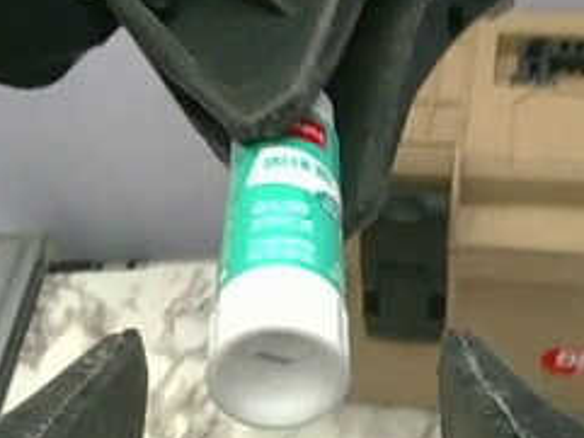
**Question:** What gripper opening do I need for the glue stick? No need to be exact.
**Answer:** 17 millimeters.

